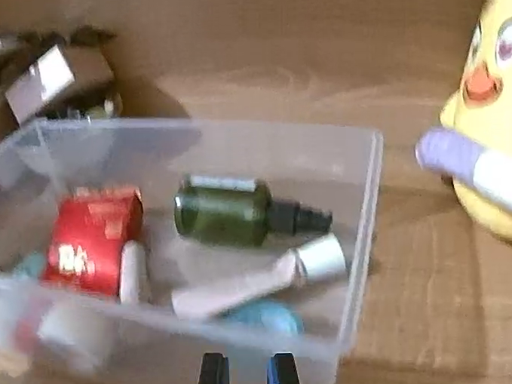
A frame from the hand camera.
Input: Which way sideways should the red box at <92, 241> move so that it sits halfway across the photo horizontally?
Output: right
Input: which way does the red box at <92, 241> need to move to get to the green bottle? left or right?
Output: right
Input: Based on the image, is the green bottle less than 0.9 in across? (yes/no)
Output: No.
